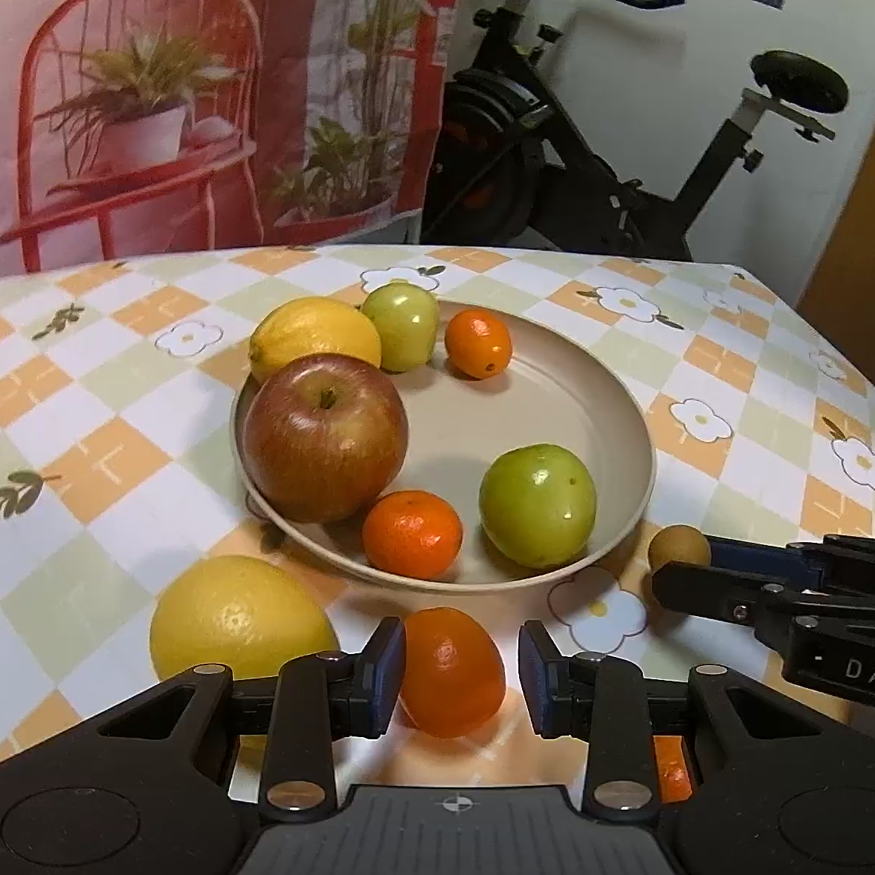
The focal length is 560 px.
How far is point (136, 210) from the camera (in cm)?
65.6
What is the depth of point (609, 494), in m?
0.249
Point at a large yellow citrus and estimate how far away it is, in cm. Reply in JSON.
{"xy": [241, 620], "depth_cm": 14.1}
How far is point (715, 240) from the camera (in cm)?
122.2
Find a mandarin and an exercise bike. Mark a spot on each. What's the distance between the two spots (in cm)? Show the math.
Mandarin: at (413, 535), depth ≈ 19.6 cm
Exercise bike: at (581, 198), depth ≈ 111.0 cm
Difference in the image plane ≈ 76.3 cm
Depth difference = 111.0 - 19.6 = 91.4 cm
Straight-line distance = √(difference in the image plane² + depth difference²) = √(76.3² + 91.4²) = 119.1 cm
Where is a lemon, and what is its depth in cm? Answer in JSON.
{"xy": [315, 338], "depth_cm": 22.6}
